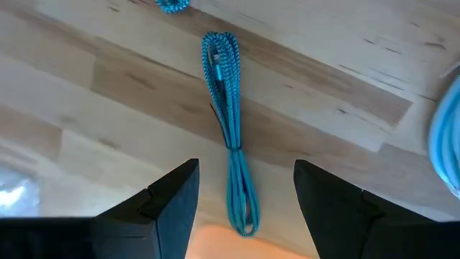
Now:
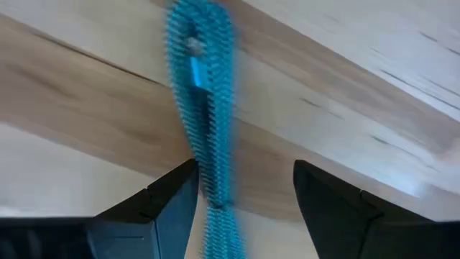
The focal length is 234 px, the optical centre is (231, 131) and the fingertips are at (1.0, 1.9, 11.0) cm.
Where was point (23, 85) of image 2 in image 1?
[129, 82]
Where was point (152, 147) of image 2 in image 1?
[196, 115]
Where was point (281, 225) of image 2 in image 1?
[276, 168]
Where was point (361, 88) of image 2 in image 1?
[325, 77]
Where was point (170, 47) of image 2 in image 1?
[205, 60]
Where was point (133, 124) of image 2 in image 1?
[186, 102]
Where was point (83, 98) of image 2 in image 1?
[159, 88]
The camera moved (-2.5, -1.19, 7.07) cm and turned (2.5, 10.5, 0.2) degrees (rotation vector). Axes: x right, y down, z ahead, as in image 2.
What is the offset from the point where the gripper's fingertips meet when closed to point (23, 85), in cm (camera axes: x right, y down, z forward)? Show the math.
In image 1: (129, 82)
Lens distortion: small
With the camera's turn undone = (129, 82) rotated by (-2.5, -10.5, -0.2) degrees = (74, 88)
Parallax in x = 74 - 23 = 51 px
Pixels from centre = 74 - 231 = -157 px
Depth = (focal length * move right - pixels from centre * move ahead) / parallax = (234 * (-2.5) - (-157) * 7.07) / 51 = (-585 - (-1109.99)) / 51 = 524.99 / 51 = 10.3 cm
Right of the camera: about -9.3 cm
Down from the camera: about -2.1 cm
From the fingertips = (right, down, depth) - fingertips = (-9.3, -2.1, 10.3) - (1.0, 1.9, 11.0) = (-10.3, -4.0, -0.7) cm
Would the fingertips close on that exact spot? no
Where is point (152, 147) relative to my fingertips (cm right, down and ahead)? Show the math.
In image 1: (196, 115)
Lens distortion: small
With the camera's turn undone = (196, 115) rotated by (-2.5, -10.5, -0.2) degrees = (150, 125)
Parallax in y = 125 - 147 = -22 px
Pixels from centre = 125 - 131 = -6 px
Depth = (focal length * move down - pixels from centre * move ahead) / parallax = (234 * (-1.19) - (-6) * 7.07) / (-22) = (-278.46 - (-42.42)) / (-22) = -236.04 / (-22) = 10.7 cm
Right of the camera = (x - centre x) * depth / focal length = (152 - 231) * 10.7 / 234 = -3.6 cm
Down from the camera = (y - centre y) * depth / focal length = (147 - 131) * 10.7 / 234 = 0.7 cm
From the fingertips = (right, down, depth) - fingertips = (-3.6, 0.7, 10.7) - (1.0, 1.9, 11.0) = (-4.6, -1.2, -0.3) cm
Would the fingertips close on that exact spot? maybe
